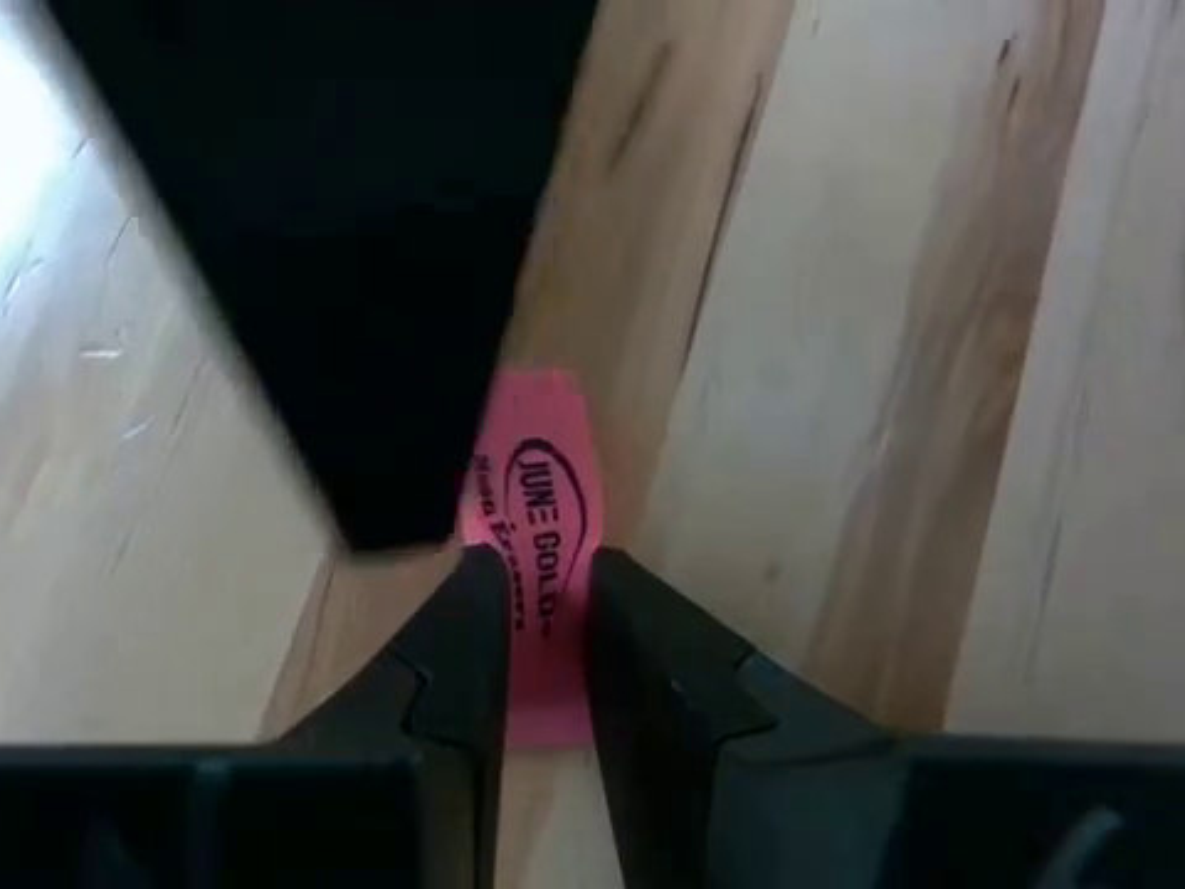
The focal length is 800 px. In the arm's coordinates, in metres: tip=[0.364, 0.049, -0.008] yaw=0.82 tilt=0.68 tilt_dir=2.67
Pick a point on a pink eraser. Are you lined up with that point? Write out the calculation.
Pink eraser: pixel (536, 507)
Spot straight below the gripper: (554, 591)
Offset right in the picture ≈ -0.002 m
Offset up in the picture ≈ 0.011 m
Picture right, in the arm's axes = (cos(yaw), sin(yaw)) = (cos(0.82), sin(0.82)) = (0.682, 0.731)
Picture up, in the arm's axes = (-sin(yaw), cos(yaw)) = (-0.731, 0.682)
Move = offset right × picture right + offset up × picture up = -0.002 × (0.682, 0.731) + 0.011 × (-0.731, 0.682) = (-0.009, 0.006) m
Target = tip + move = (0.364, 0.049) + (-0.009, 0.006) = (0.355, 0.055) m
Length of the move = √((-0.009)² + 0.006²) = 0.011 m
Lined up (within 0.02 m)? 0.011 < 0.02, so yes
